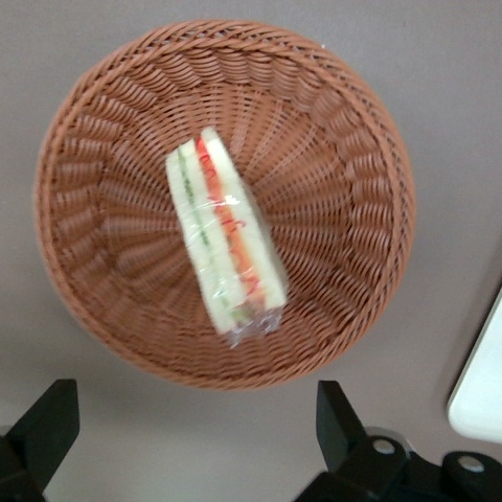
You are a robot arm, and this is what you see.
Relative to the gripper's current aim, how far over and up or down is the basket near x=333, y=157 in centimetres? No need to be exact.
10 cm to the right, 10 cm up
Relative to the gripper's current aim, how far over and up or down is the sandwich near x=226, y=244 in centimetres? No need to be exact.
1 cm to the right, 4 cm up
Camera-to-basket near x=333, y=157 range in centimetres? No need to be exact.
33 cm
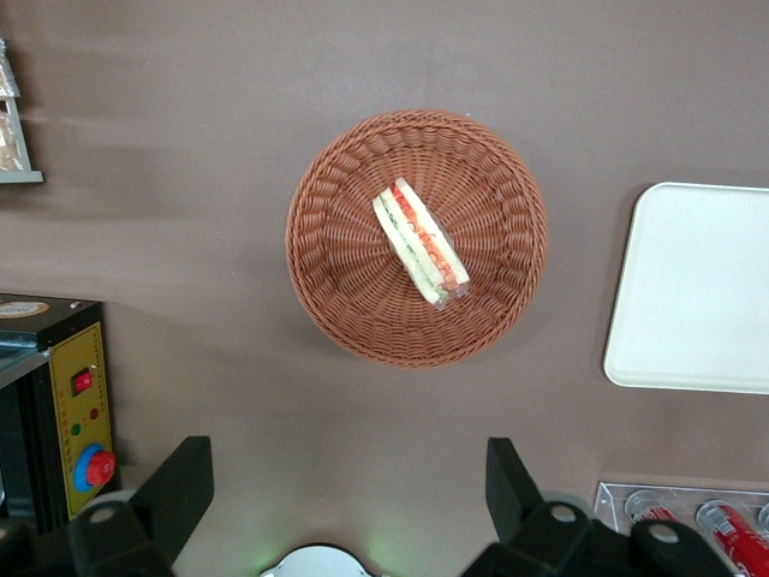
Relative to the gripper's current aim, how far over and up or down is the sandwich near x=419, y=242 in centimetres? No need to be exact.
5 cm to the right, 5 cm up
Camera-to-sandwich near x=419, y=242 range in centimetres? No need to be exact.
48 cm
